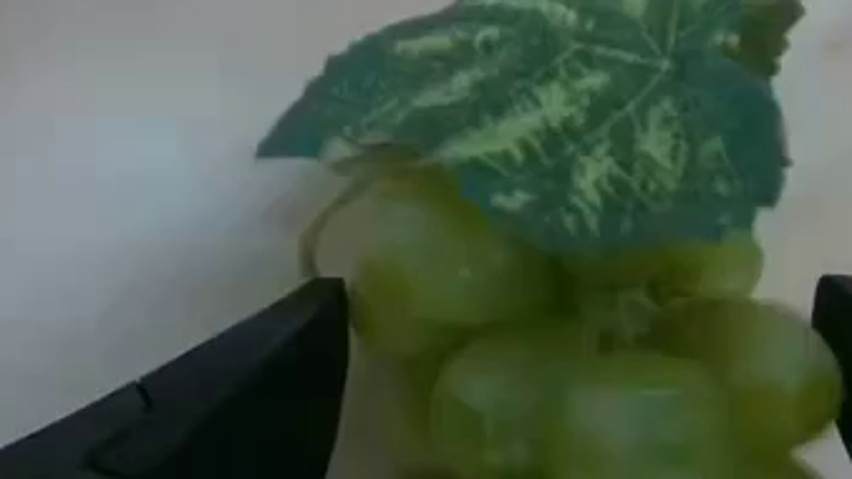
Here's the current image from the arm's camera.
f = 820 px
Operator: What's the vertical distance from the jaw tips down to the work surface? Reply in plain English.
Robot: I'd estimate 2.5 centimetres.
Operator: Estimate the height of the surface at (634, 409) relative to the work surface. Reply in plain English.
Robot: It's 5.2 centimetres up.
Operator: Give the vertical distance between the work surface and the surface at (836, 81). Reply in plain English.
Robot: It's 0.0 centimetres up.
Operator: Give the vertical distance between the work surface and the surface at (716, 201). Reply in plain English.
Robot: Its height is 5.5 centimetres.
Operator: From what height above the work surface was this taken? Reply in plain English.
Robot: It's 12.8 centimetres up.
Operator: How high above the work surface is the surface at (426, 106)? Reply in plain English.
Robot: Its height is 3.8 centimetres.
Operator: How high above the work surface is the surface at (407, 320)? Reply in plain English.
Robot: It's 3.1 centimetres up.
